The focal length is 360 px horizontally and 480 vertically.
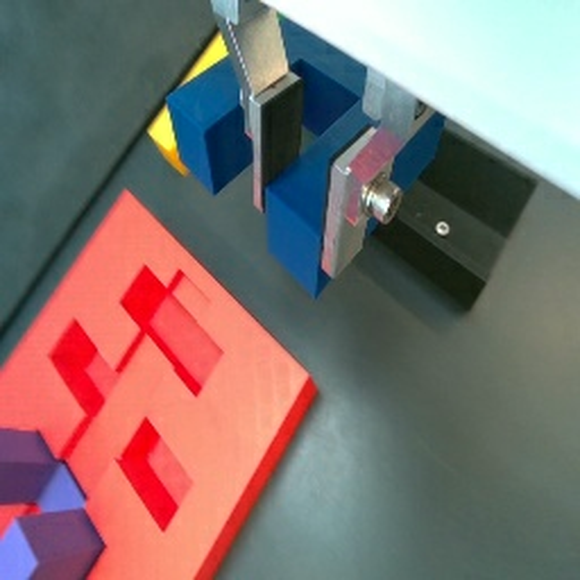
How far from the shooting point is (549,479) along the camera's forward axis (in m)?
0.255

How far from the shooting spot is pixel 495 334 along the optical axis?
289 millimetres

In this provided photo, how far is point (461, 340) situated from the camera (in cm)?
29.4

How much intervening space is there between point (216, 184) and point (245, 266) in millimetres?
160

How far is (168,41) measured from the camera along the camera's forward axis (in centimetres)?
43.4

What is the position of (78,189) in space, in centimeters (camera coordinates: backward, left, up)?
(-41.4, 24.1, 9.1)

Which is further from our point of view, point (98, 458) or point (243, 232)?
point (243, 232)

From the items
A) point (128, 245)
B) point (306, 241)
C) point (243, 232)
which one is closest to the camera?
point (306, 241)

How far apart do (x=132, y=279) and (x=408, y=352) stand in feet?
0.810

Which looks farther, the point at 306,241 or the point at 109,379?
the point at 109,379

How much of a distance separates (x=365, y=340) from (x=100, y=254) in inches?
9.93

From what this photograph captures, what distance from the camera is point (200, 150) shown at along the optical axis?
0.616 ft

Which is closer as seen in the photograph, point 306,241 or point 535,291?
point 306,241

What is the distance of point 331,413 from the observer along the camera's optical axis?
0.300 m

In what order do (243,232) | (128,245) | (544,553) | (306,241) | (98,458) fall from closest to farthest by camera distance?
(306,241)
(544,553)
(98,458)
(128,245)
(243,232)

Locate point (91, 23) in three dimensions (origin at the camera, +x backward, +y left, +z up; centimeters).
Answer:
(-39.6, 21.6, 22.8)

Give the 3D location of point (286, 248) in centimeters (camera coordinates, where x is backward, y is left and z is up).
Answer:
(-16.6, -0.2, 1.6)

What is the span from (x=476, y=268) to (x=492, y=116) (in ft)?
0.735

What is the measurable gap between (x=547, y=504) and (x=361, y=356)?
0.151 metres

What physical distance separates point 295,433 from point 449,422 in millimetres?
124

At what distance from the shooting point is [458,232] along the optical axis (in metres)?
0.312

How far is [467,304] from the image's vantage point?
11.52 inches

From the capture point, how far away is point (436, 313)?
0.304 m
